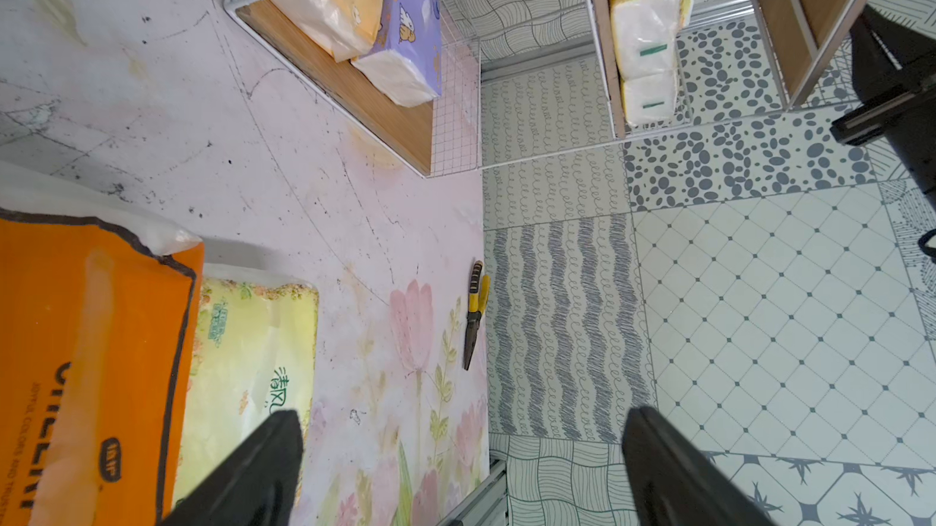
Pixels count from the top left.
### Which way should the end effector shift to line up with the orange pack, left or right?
left

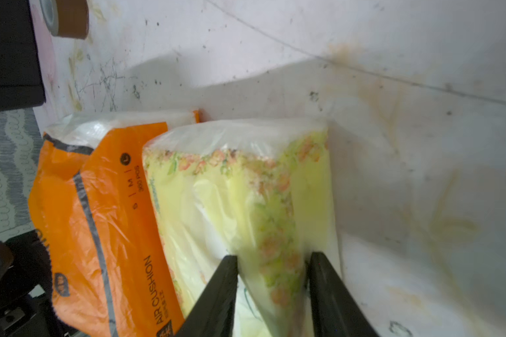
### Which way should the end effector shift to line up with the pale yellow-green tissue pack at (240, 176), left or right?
left

